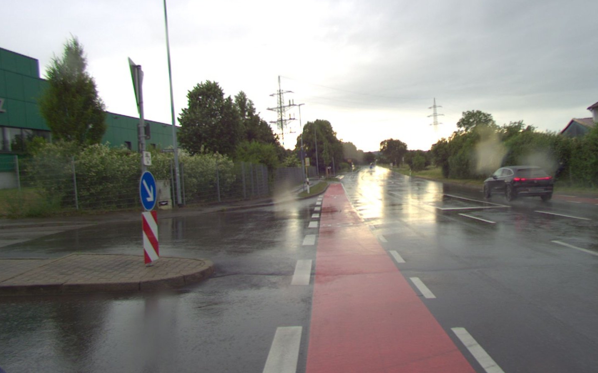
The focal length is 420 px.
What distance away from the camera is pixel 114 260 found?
1785 cm

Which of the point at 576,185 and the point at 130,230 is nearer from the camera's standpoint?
the point at 130,230

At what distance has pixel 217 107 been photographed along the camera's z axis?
27.6 meters

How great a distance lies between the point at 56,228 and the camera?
46.5ft

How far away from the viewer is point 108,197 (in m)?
18.0

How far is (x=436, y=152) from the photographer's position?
48.0 meters

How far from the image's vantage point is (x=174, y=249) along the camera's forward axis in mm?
19146

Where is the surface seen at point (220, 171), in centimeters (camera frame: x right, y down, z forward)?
(-408, -77, 2213)

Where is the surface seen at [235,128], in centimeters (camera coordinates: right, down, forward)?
(-405, -369, 2736)

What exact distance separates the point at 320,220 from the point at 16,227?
377 inches

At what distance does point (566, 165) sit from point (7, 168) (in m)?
32.1

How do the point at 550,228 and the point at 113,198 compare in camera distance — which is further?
the point at 113,198

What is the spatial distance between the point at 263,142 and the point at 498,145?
20591 mm

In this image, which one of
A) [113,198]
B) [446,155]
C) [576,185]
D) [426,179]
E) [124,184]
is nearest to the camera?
[124,184]

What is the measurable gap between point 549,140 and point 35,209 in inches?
1047

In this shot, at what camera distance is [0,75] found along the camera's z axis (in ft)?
80.3

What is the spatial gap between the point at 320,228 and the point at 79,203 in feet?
35.5

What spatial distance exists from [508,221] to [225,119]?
19.5m

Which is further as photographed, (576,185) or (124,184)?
(576,185)

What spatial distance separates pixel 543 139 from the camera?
25392mm

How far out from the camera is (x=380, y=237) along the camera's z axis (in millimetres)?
9571

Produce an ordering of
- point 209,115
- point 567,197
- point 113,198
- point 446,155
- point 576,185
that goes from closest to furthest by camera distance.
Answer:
point 567,197
point 113,198
point 576,185
point 209,115
point 446,155

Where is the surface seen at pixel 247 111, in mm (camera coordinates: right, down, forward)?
(-4562, -6610, 37760)
